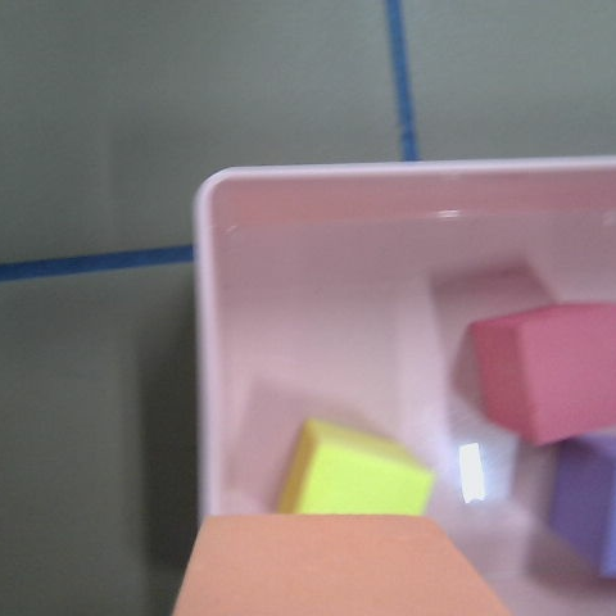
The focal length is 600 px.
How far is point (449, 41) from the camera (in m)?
0.366
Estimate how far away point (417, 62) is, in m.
0.365
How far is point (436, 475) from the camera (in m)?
0.366
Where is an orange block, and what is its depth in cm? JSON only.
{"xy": [270, 565], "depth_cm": 13.9}
